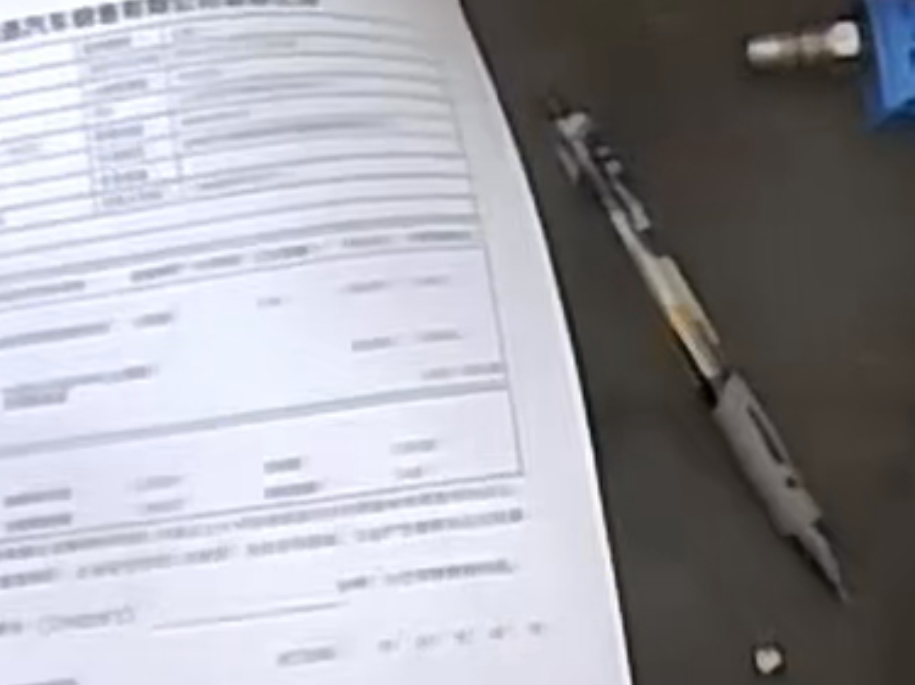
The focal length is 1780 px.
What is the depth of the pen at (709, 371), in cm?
43.4
